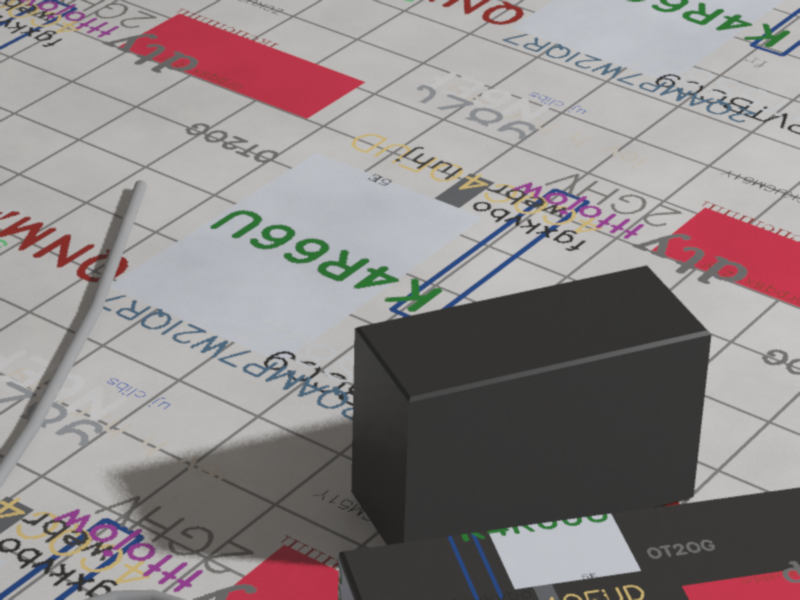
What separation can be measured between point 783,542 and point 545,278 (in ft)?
1.330

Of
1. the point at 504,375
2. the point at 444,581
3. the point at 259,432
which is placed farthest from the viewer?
the point at 259,432

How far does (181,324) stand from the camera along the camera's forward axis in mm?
882

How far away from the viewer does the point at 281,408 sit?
2.763 ft

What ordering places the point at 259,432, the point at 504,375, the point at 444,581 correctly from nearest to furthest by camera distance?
the point at 444,581, the point at 504,375, the point at 259,432

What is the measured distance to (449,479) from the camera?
0.761 m

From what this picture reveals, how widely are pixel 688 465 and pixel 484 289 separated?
0.440 feet

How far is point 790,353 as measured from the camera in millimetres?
877

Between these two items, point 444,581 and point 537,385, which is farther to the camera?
point 537,385

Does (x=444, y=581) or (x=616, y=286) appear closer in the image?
(x=444, y=581)

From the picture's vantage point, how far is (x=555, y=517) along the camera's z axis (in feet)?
2.581

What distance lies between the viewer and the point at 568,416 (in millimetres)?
767

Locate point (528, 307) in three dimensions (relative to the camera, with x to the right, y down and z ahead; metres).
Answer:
(0.039, 0.002, 0.781)

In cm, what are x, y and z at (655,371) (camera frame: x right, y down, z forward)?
(7.6, 2.1, 77.2)

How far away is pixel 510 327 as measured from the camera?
77.1 cm

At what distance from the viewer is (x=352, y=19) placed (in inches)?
42.39

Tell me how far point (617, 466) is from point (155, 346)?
174 millimetres

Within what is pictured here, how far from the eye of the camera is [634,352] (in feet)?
2.508

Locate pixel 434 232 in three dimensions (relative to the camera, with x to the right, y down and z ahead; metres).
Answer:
(0.012, -0.024, 0.936)

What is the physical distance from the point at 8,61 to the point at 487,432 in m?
0.360

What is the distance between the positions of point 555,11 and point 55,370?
33.0 cm

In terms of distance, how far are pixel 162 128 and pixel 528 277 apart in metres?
0.170
